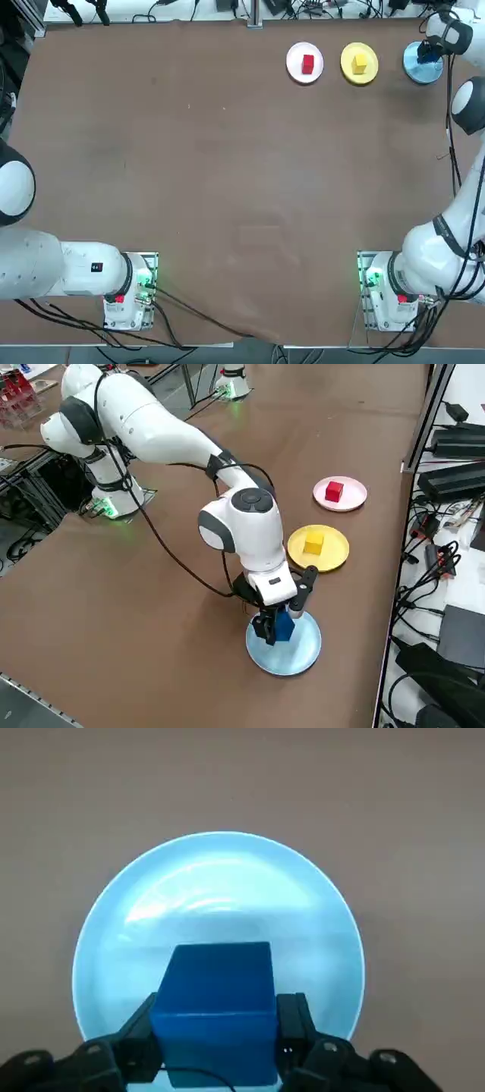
Q1. I'm trying to figure out how much farther back pixel (432, 958) is than the blue cube at pixel (215, 1001). Any idea?
A1. Roughly 11.7 cm farther from the camera.

Q2. How far is the blue plate at pixel (219, 880) from me, looking through this camera?
A2. Estimated at 20.5 cm.

Q3. What is the distance between the camera and pixel (317, 988)?
A3. It's 21.3 cm away.

Q4. Estimate the distance from the camera to pixel (427, 1073).
A4. Estimated at 23.0 cm.

Q5. How much distance separates the camera from pixel (157, 769)?
A5. Roughly 20.6 cm.

Q6. What's the distance from my viewpoint to pixel (83, 788)?
A6. 19.9 cm or so.

